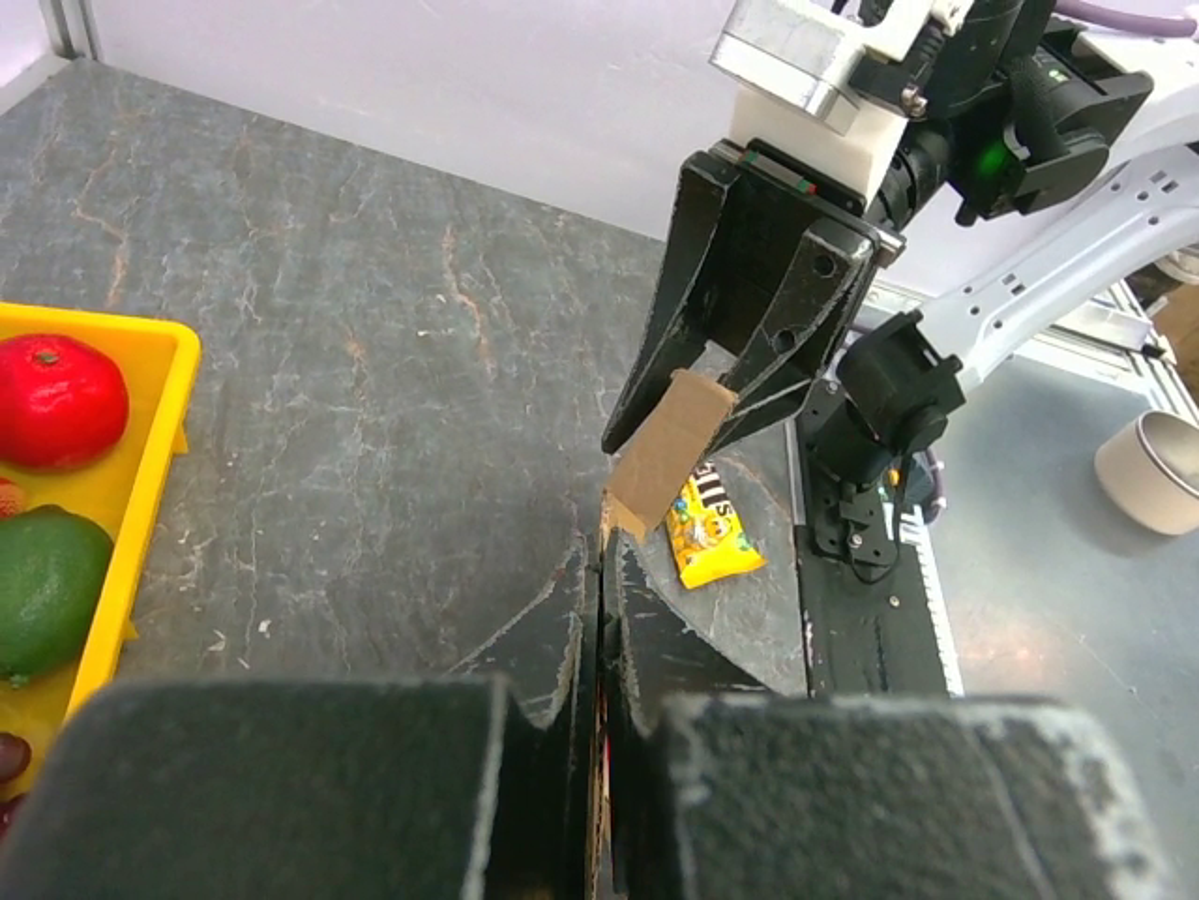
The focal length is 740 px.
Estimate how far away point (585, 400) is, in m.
0.608
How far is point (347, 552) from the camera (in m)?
0.465
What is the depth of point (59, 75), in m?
0.649
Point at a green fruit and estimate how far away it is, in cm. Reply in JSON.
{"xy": [57, 552], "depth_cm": 35.3}
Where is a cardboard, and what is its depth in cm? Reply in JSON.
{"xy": [671, 439], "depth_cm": 29.1}
